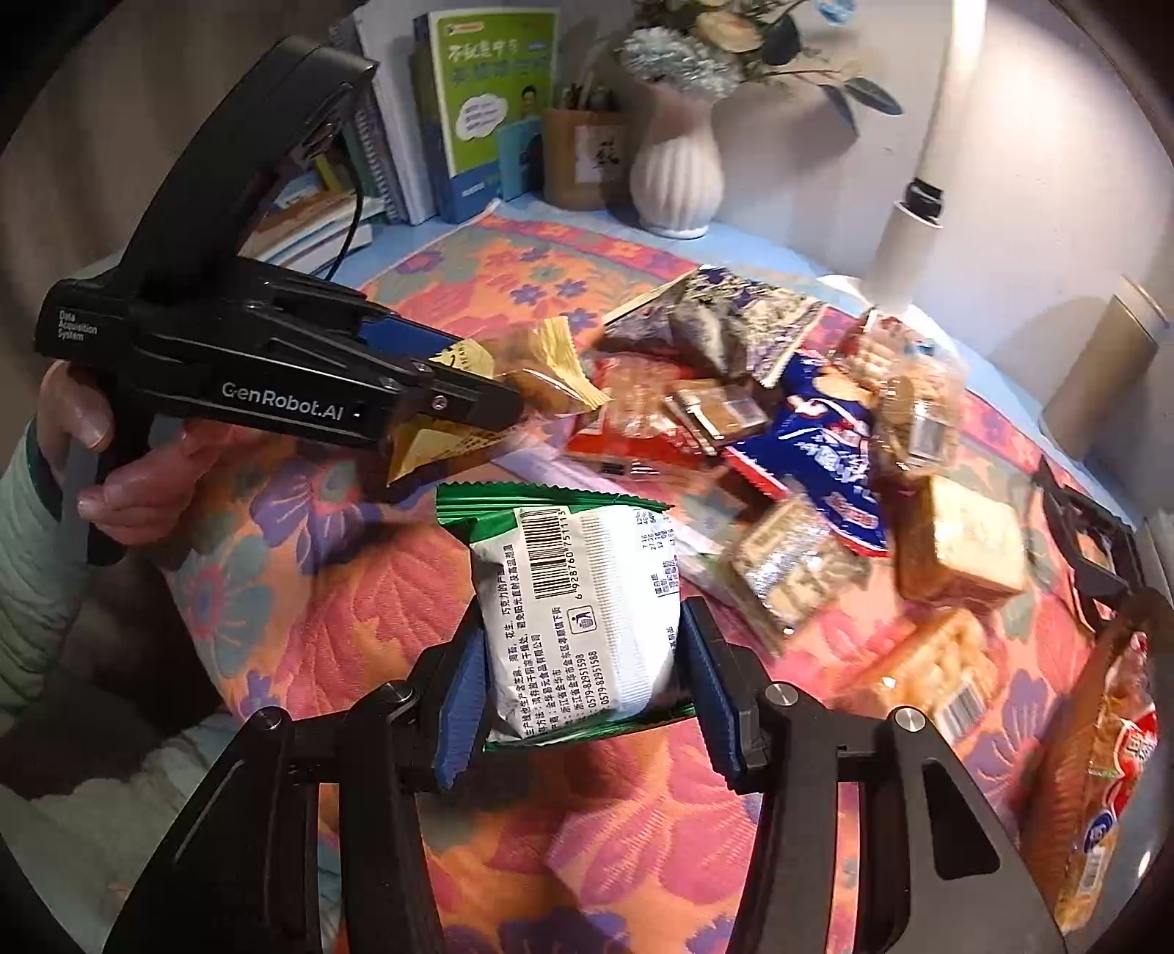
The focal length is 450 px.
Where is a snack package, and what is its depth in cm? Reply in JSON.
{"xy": [577, 584], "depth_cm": 10.5}
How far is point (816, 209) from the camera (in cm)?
35.2
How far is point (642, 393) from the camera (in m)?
0.211
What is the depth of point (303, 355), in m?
0.092
